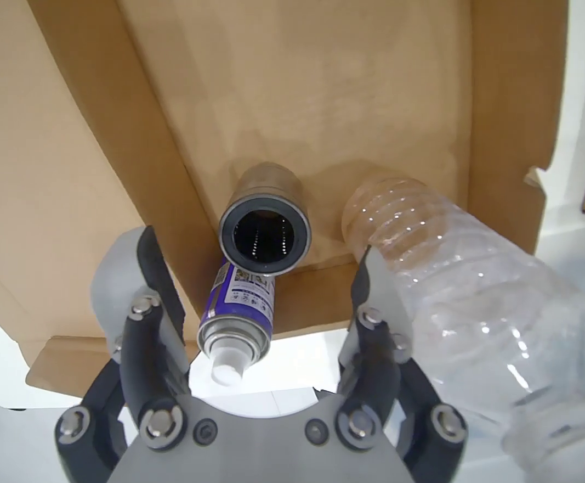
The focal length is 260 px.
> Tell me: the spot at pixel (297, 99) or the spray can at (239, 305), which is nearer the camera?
The spray can at (239, 305), it seems.
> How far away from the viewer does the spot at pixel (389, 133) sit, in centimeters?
The depth is 18.9 centimeters.
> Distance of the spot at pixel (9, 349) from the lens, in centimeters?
The depth is 29.8 centimeters.
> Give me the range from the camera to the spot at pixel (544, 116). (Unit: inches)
Roughly 5.2 inches from the viewpoint.
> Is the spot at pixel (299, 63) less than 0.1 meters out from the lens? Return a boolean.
false
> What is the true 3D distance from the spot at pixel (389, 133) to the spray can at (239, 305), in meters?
Roughly 0.155 meters in a straight line.
